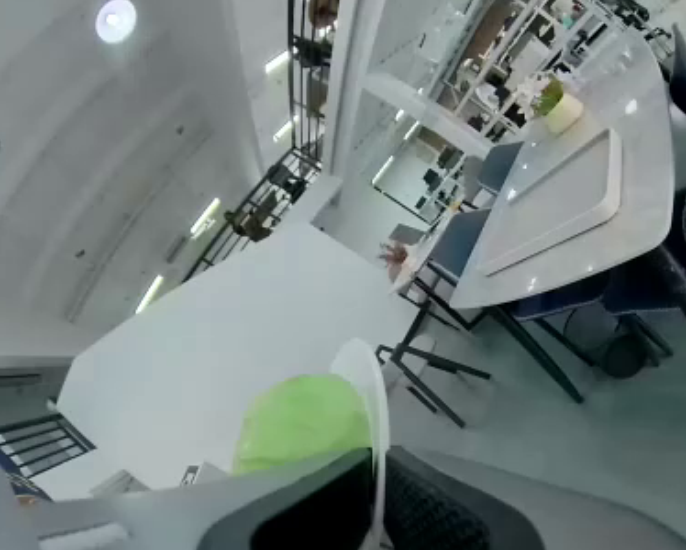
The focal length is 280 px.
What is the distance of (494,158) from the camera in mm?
1198

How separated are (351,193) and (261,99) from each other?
2.619 meters

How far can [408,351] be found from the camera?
1.601m

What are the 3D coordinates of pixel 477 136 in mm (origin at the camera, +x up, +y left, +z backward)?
(1865, -1693, -3262)

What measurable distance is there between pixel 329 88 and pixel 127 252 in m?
4.817

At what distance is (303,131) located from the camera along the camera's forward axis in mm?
5408

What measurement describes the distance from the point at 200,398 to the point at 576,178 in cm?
349.4

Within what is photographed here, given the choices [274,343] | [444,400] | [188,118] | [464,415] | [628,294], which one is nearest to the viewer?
[628,294]

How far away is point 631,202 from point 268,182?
605.7 cm

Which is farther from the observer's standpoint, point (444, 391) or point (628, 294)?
point (444, 391)

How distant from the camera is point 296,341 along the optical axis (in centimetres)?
303.3

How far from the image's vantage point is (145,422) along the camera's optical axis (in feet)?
8.830

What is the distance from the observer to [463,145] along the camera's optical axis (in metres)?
3.407

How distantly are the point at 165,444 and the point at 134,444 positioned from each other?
18.48 inches

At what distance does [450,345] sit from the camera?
7.912ft

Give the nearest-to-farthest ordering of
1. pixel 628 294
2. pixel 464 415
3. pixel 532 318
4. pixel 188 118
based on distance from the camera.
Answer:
1. pixel 628 294
2. pixel 532 318
3. pixel 464 415
4. pixel 188 118

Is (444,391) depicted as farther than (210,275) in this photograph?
No

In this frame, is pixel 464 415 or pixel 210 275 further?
pixel 210 275

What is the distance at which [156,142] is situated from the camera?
4736 millimetres

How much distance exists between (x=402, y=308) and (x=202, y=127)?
219.55 inches

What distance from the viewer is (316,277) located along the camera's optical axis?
3.430 m

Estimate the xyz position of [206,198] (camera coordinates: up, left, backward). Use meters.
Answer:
(1.773, 3.113, -6.172)

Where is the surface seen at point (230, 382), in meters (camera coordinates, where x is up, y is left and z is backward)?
(-1.142, 1.267, -2.854)
